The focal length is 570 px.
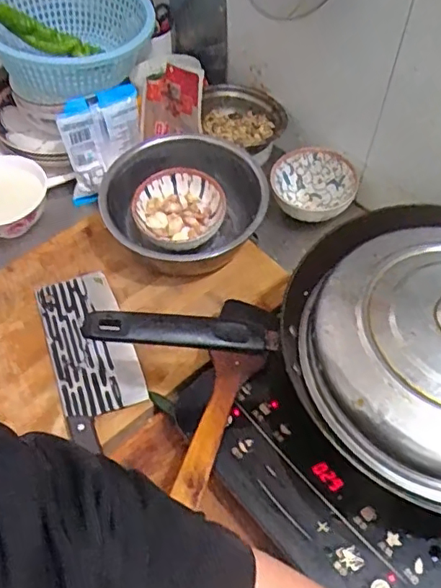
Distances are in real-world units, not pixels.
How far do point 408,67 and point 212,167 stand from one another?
0.272 m

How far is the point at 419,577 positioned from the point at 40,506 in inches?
14.96

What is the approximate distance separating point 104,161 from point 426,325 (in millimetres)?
490

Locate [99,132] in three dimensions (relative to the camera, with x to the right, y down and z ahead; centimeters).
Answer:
(-16.2, -21.7, 75.4)

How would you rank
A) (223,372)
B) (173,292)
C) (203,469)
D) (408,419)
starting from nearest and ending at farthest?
(408,419), (203,469), (223,372), (173,292)

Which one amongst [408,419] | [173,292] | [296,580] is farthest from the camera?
[173,292]

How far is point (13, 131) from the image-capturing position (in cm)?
83.7

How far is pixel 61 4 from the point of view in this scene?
0.816 metres

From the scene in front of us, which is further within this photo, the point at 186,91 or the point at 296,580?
the point at 186,91

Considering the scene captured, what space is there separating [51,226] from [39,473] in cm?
64.5

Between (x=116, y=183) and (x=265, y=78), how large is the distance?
264 millimetres

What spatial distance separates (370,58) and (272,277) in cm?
28.1

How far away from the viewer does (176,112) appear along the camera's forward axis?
77.0 cm

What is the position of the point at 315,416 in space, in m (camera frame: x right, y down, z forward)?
(0.084, 0.109, 0.512)

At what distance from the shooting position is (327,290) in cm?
55.0

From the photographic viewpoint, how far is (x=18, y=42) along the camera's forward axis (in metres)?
0.748

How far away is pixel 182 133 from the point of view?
29.80 inches

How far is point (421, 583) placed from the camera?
0.493 metres

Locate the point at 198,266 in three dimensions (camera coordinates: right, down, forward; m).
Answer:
(-0.028, -0.035, 0.713)

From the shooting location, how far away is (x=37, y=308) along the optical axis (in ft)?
2.286

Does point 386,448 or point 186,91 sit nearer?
point 386,448

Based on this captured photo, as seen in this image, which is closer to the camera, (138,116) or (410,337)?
(410,337)

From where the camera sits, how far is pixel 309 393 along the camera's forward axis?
20.40 inches
